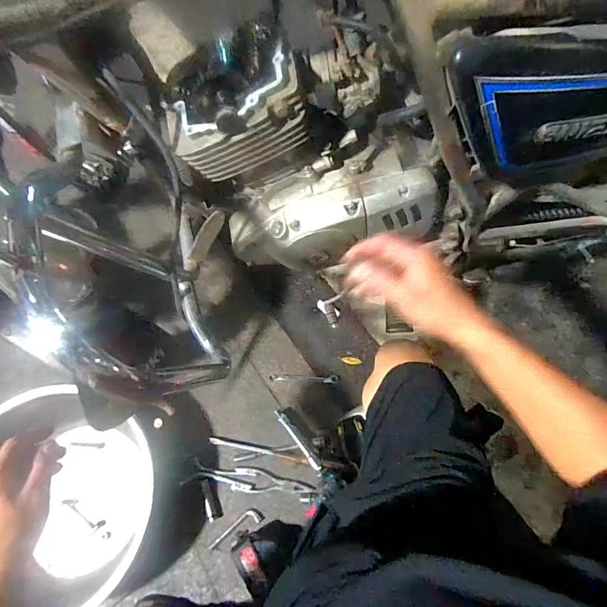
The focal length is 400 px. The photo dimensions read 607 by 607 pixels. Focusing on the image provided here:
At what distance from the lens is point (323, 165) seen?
0.53m

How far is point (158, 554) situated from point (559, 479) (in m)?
0.73

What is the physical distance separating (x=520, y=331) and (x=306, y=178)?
717mm

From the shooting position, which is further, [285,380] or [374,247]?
[285,380]

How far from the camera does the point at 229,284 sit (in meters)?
1.04

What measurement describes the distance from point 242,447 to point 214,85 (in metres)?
0.69

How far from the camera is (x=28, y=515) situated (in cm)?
39.0

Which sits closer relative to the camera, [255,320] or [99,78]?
[99,78]

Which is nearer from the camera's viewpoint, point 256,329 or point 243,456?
point 243,456

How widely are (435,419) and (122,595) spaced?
66.5 centimetres

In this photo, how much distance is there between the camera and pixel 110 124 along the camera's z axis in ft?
1.49

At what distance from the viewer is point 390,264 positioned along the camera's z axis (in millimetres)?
406

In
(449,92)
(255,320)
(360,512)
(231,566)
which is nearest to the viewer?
(449,92)

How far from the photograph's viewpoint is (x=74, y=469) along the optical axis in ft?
2.83

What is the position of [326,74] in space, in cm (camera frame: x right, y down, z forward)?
(2.6, -26.0, 45.6)

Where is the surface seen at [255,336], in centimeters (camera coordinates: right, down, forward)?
(-11.8, 8.2, 98.1)

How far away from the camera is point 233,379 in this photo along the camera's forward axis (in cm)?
91.7

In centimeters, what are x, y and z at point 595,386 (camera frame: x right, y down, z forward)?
(64.5, 18.2, 88.5)

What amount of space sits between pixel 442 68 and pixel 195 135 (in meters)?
0.26

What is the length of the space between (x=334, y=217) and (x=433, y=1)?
25.1cm

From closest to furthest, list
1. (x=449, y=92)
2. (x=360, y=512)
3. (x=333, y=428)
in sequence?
1. (x=449, y=92)
2. (x=360, y=512)
3. (x=333, y=428)

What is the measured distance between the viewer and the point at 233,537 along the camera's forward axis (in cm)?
80.0

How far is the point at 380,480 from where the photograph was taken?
570mm
